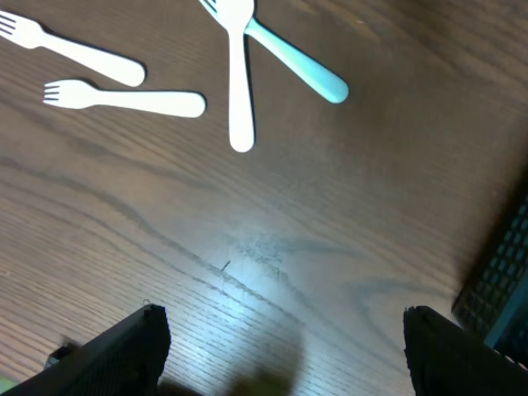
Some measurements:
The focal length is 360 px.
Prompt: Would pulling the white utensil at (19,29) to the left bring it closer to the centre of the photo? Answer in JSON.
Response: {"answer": "no"}

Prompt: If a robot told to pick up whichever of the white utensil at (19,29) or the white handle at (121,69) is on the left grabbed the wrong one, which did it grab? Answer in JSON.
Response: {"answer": "the white handle"}

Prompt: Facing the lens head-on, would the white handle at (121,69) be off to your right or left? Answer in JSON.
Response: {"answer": "right"}

